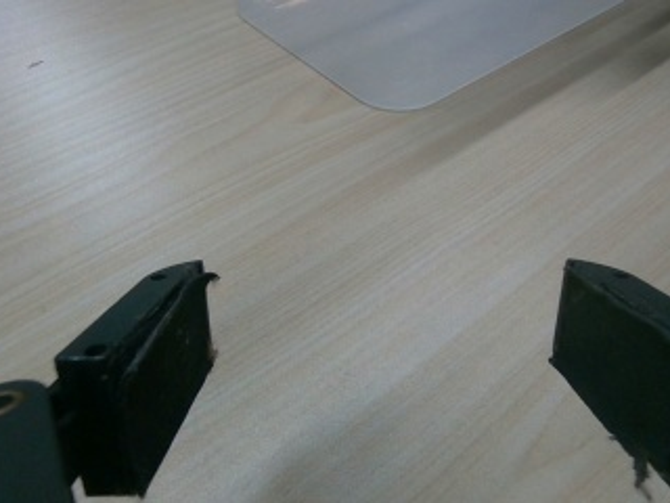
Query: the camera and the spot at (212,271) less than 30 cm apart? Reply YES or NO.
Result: YES.
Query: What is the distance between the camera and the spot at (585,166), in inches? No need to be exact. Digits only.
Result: 8
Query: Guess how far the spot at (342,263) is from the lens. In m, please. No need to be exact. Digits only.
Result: 0.18
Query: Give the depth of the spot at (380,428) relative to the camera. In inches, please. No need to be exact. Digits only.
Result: 6
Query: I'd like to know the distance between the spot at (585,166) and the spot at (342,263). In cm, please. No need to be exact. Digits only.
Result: 13
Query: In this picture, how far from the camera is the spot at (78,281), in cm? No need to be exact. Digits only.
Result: 18
